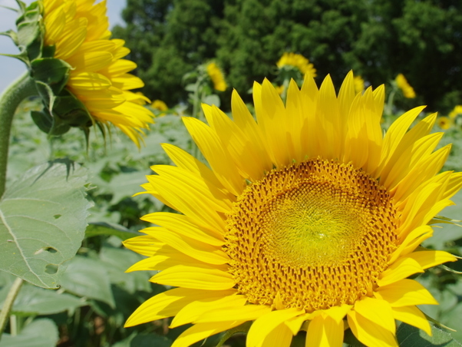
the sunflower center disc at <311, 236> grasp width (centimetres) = 10
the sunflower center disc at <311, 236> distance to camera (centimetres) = 41
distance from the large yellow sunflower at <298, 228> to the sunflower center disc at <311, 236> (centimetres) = 1
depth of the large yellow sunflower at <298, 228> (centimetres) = 41
